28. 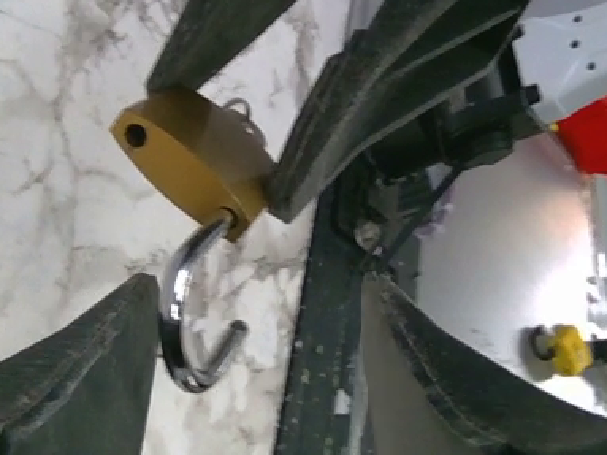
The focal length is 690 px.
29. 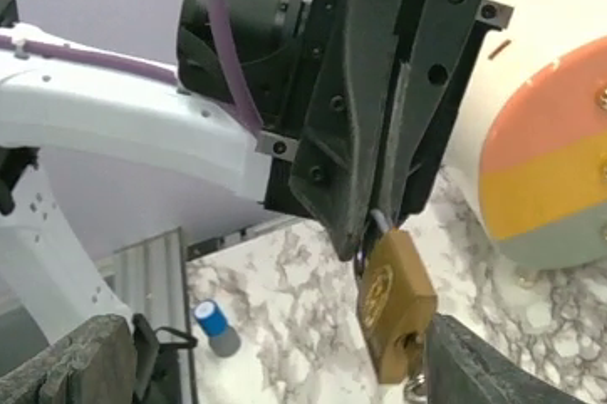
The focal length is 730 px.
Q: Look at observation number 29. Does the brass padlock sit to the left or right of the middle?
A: Right
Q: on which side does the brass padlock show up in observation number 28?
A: Left
